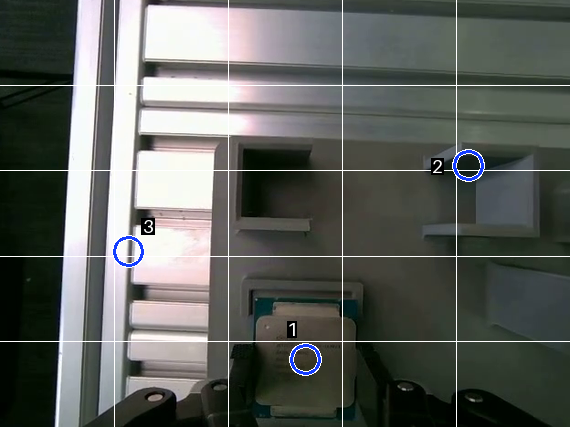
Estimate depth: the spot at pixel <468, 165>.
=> About 16.7 centimeters.
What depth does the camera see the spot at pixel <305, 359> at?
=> About 15.0 centimeters.
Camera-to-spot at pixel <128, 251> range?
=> 19.1 centimeters from the camera.
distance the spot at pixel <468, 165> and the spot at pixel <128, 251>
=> About 17.4 centimeters, straight-line.
